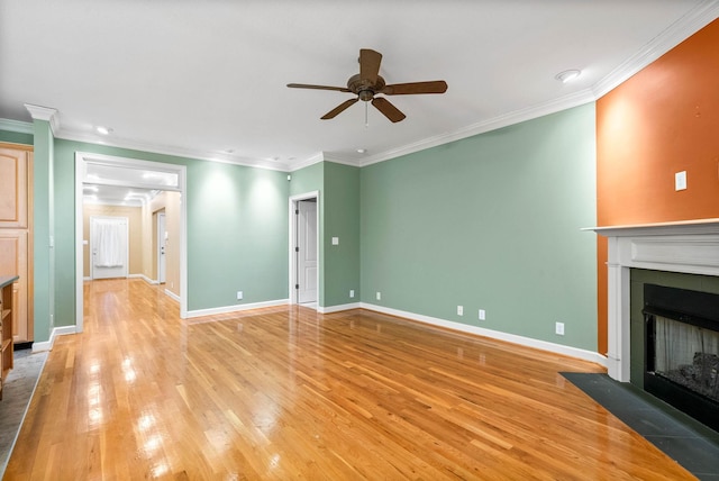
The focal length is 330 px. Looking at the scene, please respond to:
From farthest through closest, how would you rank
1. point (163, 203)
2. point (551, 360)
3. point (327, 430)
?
point (163, 203), point (551, 360), point (327, 430)

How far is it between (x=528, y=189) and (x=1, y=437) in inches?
190

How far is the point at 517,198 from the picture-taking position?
385cm

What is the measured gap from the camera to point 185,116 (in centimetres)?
392

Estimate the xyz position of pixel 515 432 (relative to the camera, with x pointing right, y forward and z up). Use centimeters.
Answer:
(99, 208, -121)

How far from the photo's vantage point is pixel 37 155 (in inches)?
147

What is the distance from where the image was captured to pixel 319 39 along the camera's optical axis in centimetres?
246

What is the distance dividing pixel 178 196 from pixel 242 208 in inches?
83.0

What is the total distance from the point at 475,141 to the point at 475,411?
127 inches

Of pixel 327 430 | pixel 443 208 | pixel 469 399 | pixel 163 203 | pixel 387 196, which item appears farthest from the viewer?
pixel 163 203

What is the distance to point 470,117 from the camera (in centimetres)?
397

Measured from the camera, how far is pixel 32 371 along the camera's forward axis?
10.2 ft

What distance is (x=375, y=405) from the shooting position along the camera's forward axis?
2.44 meters

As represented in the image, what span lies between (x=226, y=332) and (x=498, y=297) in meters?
3.59

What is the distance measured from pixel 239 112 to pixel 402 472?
149 inches

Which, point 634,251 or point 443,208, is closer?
point 634,251

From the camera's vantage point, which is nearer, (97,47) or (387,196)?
(97,47)

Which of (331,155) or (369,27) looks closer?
(369,27)

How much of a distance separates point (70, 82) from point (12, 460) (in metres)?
3.10

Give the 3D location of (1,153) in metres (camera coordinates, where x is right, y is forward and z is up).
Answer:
(-4.02, 3.69, 0.98)

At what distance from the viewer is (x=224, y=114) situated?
12.7 feet

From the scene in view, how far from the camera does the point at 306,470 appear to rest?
174 cm

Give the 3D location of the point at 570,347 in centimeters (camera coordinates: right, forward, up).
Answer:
(218, 340, -111)
